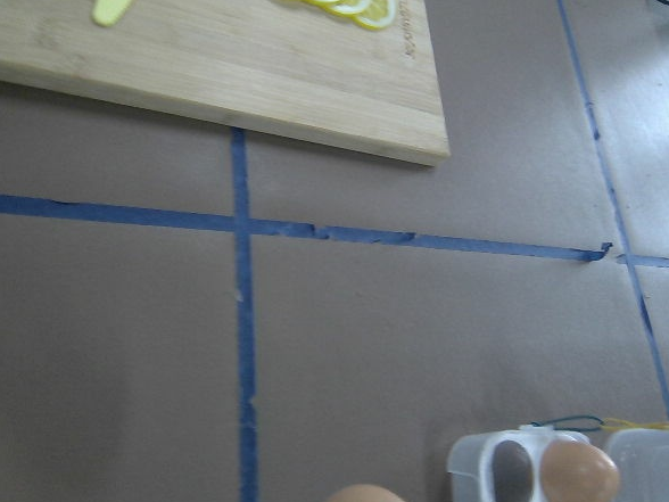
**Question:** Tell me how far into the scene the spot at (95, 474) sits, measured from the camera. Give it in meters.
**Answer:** 0.241 meters

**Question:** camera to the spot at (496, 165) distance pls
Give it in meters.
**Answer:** 0.463 meters

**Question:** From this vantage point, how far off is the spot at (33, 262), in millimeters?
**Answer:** 257 millimeters

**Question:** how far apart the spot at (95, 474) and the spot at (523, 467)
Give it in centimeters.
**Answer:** 24.6 centimeters

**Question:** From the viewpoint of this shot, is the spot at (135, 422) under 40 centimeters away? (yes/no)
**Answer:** yes

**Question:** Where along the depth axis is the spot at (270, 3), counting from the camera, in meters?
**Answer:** 0.370 meters

